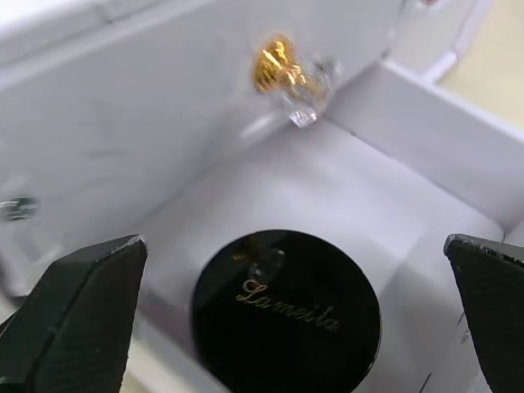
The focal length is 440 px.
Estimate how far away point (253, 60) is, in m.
0.11
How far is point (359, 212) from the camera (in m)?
0.18
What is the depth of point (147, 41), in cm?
7.9
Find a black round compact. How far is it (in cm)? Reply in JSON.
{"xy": [285, 323], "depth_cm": 9.5}
